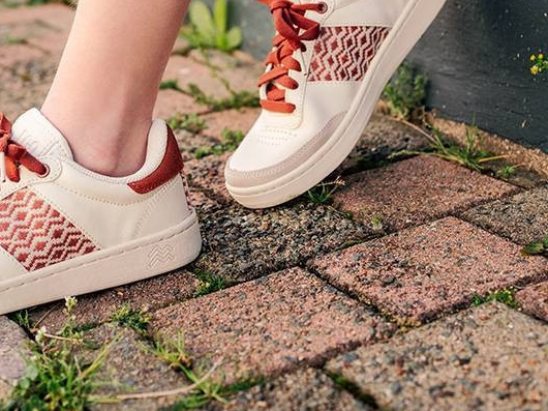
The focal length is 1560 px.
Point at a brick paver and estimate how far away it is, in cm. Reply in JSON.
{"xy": [270, 324], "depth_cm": 102.7}
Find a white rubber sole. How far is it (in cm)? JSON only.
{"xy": [16, 290], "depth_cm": 107.9}
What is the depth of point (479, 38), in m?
1.328
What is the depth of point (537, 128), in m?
1.268
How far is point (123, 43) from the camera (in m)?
1.077
